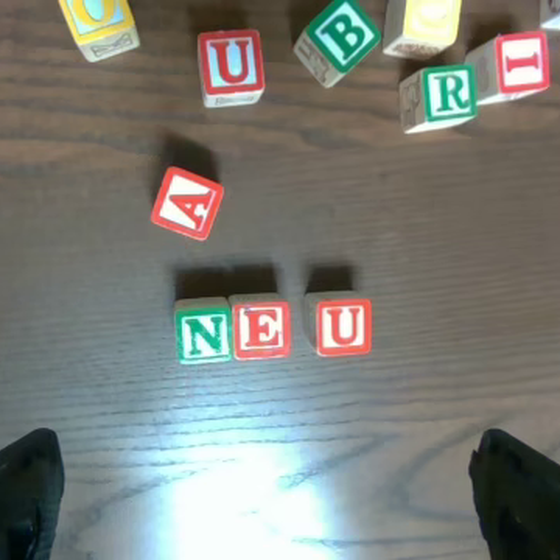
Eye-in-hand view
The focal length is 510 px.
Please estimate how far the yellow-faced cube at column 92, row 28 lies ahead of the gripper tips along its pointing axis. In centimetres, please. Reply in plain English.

The forward offset of the yellow-faced cube at column 92, row 28 from the gripper's fingertips along the tool axis is 19.3 cm.

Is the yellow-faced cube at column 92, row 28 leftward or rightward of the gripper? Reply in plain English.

Aligning the TCP with the yellow-faced cube at column 92, row 28 requires a shift to the left.

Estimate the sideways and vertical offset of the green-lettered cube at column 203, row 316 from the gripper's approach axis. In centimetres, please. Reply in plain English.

In the end effector's frame, pointing the fingers straight at the green-lettered cube at column 203, row 316 calls for a shift of 3.1 cm left and 6.0 cm down.

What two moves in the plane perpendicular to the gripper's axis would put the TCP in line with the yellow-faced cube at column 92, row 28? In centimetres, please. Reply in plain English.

Aligning the claw with the yellow-faced cube at column 92, row 28 in the tool frame takes 8.0 cm left and 7.5 cm up.

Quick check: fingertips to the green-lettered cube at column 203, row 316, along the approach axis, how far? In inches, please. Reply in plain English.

In the gripper's forward direction, the gap from the tips to the green-lettered cube at column 203, row 316 measures 6.2 in.

